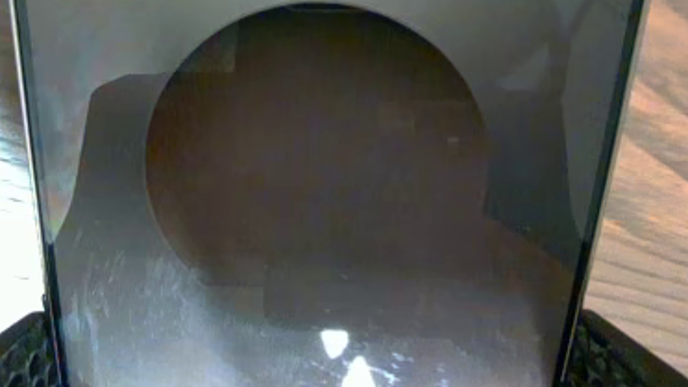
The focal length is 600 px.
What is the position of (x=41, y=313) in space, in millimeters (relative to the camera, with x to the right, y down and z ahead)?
(-46, 18, 90)

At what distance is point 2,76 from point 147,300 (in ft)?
0.17

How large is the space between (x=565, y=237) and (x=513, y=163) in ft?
0.04

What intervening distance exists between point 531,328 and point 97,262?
0.06 metres

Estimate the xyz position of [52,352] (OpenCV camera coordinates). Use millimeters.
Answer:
(-44, 24, 90)

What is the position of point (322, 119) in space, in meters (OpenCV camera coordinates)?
(-0.003, -0.009, 0.075)

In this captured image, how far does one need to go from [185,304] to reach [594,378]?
2.15 inches

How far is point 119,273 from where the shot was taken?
8.2 centimetres

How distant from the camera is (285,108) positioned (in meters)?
0.07

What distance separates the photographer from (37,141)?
0.244 ft

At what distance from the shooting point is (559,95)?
0.253ft

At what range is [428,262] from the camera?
0.08 meters

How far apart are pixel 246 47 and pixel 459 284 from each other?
4.3cm

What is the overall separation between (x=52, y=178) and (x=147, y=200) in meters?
0.01

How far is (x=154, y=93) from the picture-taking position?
0.07 m

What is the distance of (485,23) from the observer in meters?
0.07

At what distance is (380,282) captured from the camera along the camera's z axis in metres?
0.09

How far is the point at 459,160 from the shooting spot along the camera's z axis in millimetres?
79
